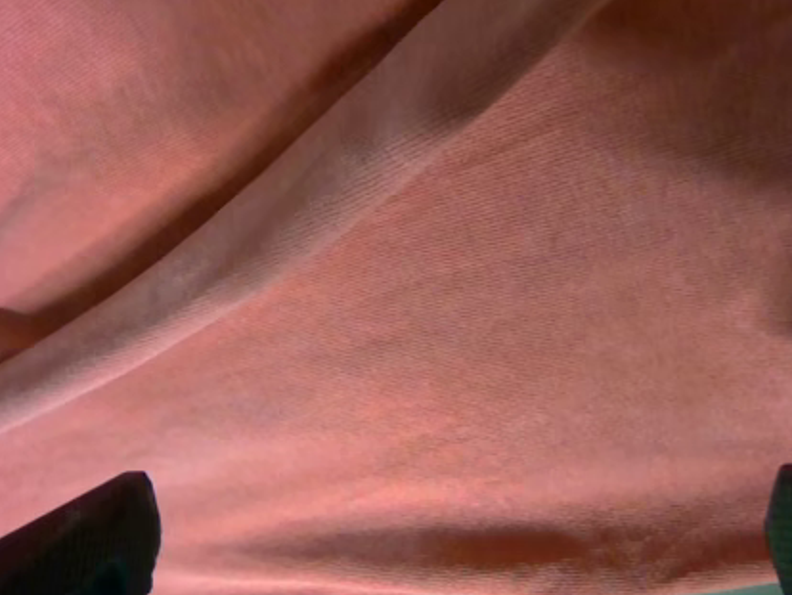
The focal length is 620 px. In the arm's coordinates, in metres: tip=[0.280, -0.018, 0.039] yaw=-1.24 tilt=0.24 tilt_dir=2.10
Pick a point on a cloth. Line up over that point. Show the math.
Cloth: pixel (448, 247)
Spot straight below the gripper: (513, 341)
Offset right in the picture ≈ -0.015 m
Offset up in the picture ≈ 0.022 m
Picture right, in the arm's axes = (cos(yaw), sin(yaw)) = (cos(-1.24), sin(-1.24)) = (0.325, -0.946)
Picture up, in the arm's axes = (-sin(yaw), cos(yaw)) = (0.946, 0.325)
Move = offset right * picture right + offset up * picture up = -0.015 * (0.325, -0.946) + 0.022 * (0.946, 0.325) = (0.016, 0.021) m
New position = tip + move = (0.280, -0.018) + (0.016, 0.021) = (0.296, 0.003) m
Distance to move = sqrt(0.016^2 + 0.021^2) = 0.026 m
Lined up to begin with (within 0.02 m)? 0.026 >= 0.02, so no
